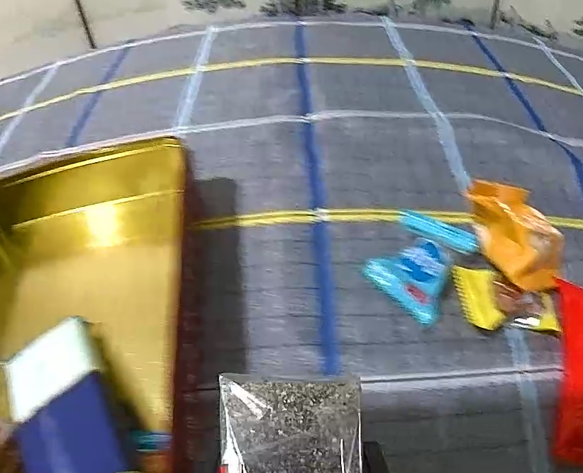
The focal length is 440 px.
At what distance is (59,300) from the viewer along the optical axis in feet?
0.80

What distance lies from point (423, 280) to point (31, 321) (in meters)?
0.23

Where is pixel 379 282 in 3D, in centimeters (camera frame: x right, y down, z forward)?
(4.7, 2.3, 22.7)

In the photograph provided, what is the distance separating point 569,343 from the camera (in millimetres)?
194

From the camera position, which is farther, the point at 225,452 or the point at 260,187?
the point at 260,187

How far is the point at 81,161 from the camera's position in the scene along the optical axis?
0.26m

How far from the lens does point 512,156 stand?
30.5cm

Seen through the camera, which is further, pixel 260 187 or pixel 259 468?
pixel 260 187

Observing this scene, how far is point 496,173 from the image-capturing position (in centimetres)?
29.7

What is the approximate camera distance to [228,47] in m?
0.45

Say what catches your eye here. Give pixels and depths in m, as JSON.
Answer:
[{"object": "blue-and-white box", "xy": [65, 428], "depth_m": 0.158}, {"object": "open gold tin", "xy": [69, 244], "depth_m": 0.272}]

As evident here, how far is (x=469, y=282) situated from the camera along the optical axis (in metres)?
0.22

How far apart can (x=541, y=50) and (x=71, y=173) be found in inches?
21.16

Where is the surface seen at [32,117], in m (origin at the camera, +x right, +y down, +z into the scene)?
(-0.271, -0.143, 0.401)

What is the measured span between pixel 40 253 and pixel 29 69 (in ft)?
1.29

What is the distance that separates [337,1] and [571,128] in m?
0.70

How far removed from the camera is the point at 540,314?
206 millimetres
